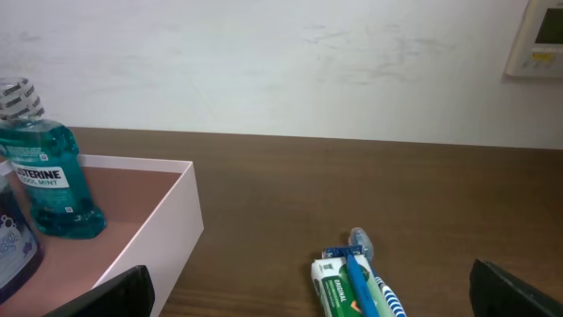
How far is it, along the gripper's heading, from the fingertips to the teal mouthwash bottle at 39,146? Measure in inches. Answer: Something like 7.7 in.
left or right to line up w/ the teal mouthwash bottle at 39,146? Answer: The answer is left.
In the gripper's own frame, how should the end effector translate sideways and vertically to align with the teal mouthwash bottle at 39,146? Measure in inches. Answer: The gripper should go 9.7 in to the left and 1.1 in down.
